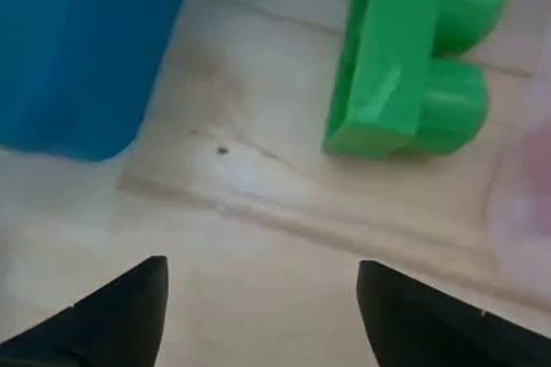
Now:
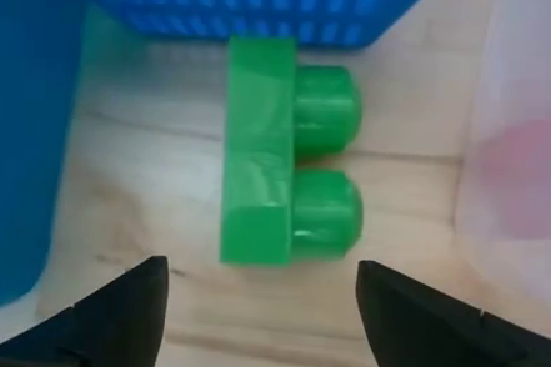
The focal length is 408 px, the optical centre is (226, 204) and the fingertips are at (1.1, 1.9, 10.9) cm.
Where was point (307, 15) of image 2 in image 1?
out of view
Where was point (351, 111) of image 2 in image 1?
[494, 5]
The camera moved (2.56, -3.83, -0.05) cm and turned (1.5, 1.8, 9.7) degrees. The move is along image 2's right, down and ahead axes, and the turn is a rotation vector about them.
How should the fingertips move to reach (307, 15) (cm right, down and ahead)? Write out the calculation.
Same point in image 1: out of view, so can't triangulate
Depth ≈ 11.5 cm
Right of the camera = (x - centre x) · depth / focal length = (307 - 226) · 11.5 / 408 = 2.3 cm
Down from the camera = (y - centre y) · depth / focal length = (15 - 204) · 11.5 / 408 = -5.3 cm
From the fingertips = (right, down, depth) - fingertips = (2.3, -5.3, 11.5) - (1.1, 1.9, 10.9) = (1.2, -7.2, 0.6) cm
If I closed now, would that point be between the fingertips? no
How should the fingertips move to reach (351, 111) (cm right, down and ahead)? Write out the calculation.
Same point in image 1: (494, 5)
Lens distortion: small
Without the rotation = (494, 5) rotated by (-1.5, -1.8, -9.7) degrees = (438, -18)
Parallax in y = -18 - 111 = -129 px
Pixels from centre = -18 - 204 = -222 px
Depth = (focal length · move down - pixels from centre · move ahead) / parallax = (408 · (-3.83) - (-222) · (-0.05)) / (-129) = (-1562.64 - 11.1) / (-129) = -1573.74 / (-129) = 12.2 cm
Right of the camera = (x - centre x) · depth / focal length = (351 - 226) · 12.2 / 408 = 3.7 cm
Down from the camera = (y - centre y) · depth / focal length = (111 - 204) · 12.2 / 408 = -2.8 cm
From the fingertips = (right, down, depth) - fingertips = (3.7, -2.8, 12.2) - (1.1, 1.9, 10.9) = (2.6, -4.7, 1.3) cm
If I closed now, would that point be between the fingertips? no
